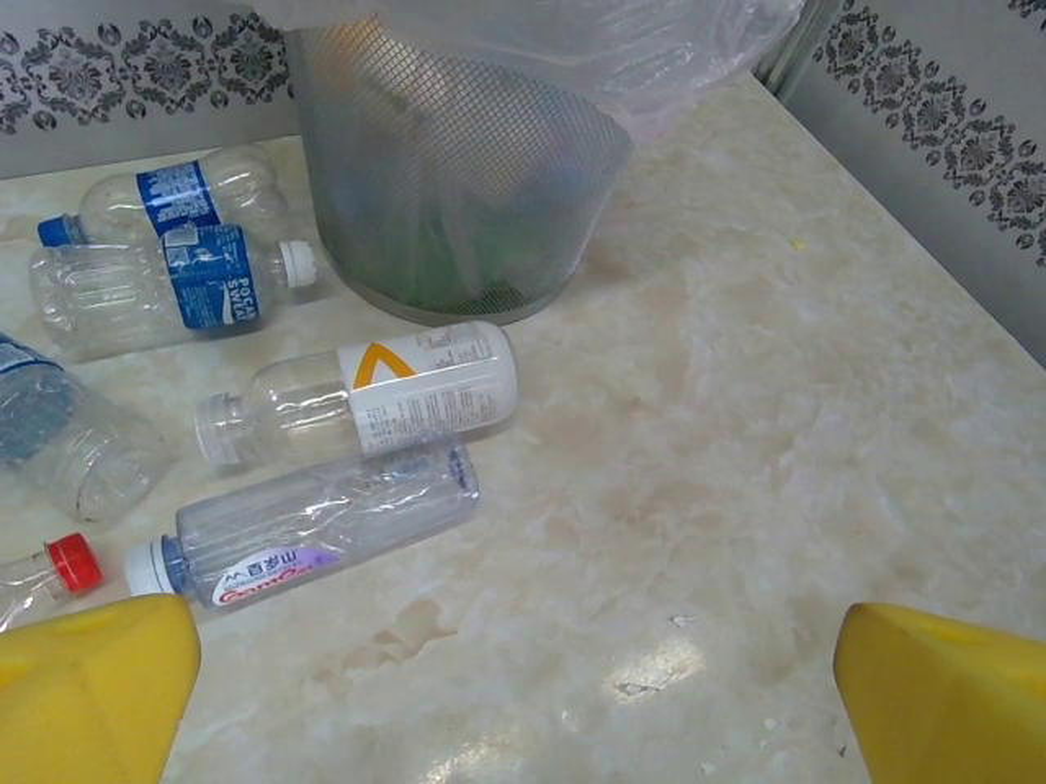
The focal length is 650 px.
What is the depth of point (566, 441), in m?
0.440
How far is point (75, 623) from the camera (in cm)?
8.1
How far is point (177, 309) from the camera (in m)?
0.406
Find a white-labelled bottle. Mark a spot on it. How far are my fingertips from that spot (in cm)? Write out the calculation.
Where the fingertips would meet: at (517, 631), depth ≈ 9.4 cm
White-labelled bottle: at (371, 399), depth ≈ 36.0 cm
Forward = object depth - fingertip depth = 36.0 - 9.4 = 26.6 cm
Right of the fingertips ≈ -7.9 cm
Down from the fingertips ≈ -3.3 cm
Total distance = sqrt(forward^2 + right^2 + down^2) = sqrt(26.6^2 + (-7.9)^2 + (-3.3)^2) = 27.9 cm
